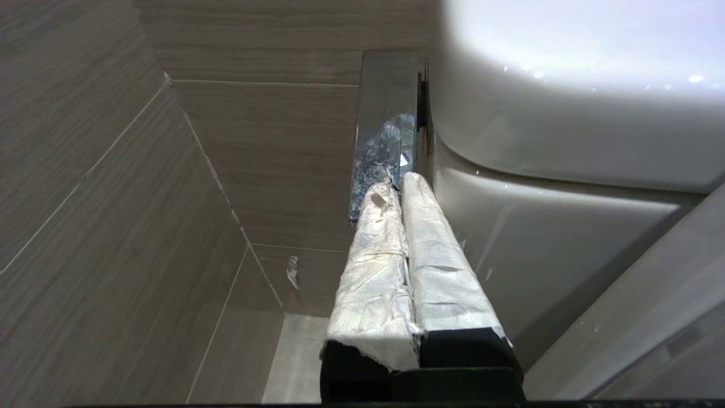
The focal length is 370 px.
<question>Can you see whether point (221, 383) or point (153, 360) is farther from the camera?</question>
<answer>Point (221, 383).</answer>
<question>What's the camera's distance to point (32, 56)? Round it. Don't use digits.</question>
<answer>Eleven inches.</answer>
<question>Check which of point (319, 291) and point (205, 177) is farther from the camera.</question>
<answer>Point (319, 291).</answer>
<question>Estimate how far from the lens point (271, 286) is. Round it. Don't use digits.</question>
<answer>Twenty-nine inches.</answer>
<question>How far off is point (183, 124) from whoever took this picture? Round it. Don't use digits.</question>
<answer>Nineteen inches.</answer>
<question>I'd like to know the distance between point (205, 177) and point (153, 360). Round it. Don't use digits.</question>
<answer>Ten inches.</answer>
